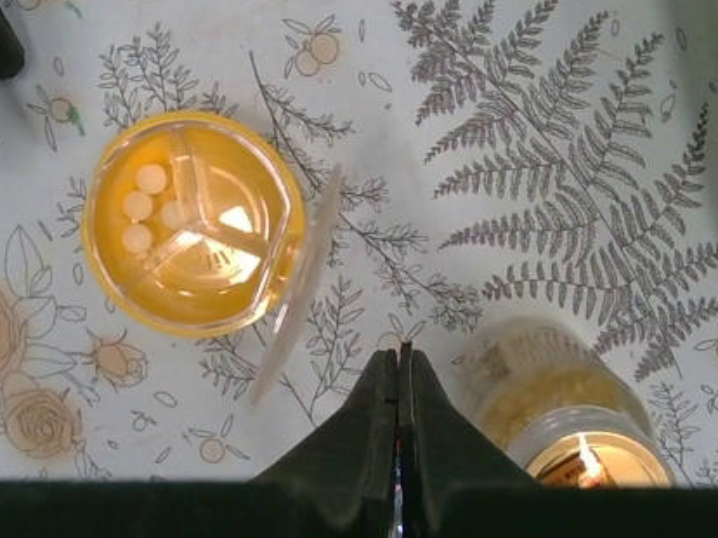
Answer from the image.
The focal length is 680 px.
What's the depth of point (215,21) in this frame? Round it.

Around 23cm.

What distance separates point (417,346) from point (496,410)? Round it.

7cm

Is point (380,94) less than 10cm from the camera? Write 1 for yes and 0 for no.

0

